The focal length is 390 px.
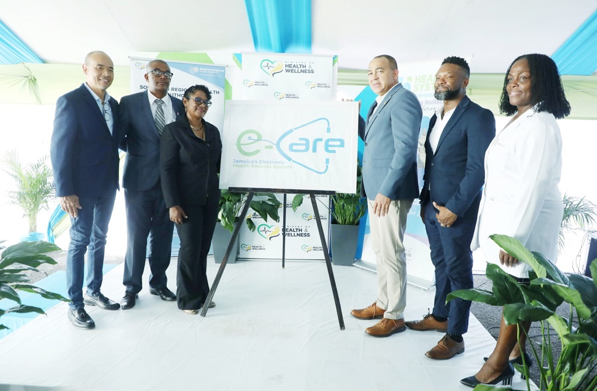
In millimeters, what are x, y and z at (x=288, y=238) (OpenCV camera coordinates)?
(-103, 466, 4207)

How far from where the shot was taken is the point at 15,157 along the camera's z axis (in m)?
4.79

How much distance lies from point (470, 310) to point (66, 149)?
10.5 feet

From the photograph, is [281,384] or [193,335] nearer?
[281,384]

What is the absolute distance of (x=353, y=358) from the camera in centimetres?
222

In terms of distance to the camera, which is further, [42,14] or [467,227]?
[42,14]

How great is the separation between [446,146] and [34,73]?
4.58 meters

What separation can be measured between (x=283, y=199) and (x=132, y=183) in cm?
170

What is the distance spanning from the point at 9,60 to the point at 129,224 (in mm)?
3046

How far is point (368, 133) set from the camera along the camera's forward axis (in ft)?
8.25

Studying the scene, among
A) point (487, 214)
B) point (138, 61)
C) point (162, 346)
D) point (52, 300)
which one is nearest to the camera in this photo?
point (487, 214)

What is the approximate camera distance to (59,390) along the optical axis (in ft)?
6.07

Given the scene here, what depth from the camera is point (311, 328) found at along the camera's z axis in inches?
102

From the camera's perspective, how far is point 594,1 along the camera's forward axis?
3301 mm

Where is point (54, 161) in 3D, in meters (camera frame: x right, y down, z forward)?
(-1.51, -0.21, 2.43)

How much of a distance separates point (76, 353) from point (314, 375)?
131 cm

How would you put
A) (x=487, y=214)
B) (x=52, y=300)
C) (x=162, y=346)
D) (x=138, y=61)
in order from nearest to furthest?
(x=487, y=214) → (x=162, y=346) → (x=52, y=300) → (x=138, y=61)

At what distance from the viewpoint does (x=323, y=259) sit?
418 centimetres

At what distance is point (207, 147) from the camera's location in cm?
269

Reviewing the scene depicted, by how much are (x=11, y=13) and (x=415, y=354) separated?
4702 mm

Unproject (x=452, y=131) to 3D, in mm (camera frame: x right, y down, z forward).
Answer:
(866, -362, 2203)

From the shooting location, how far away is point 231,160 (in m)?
2.62

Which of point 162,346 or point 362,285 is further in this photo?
point 362,285
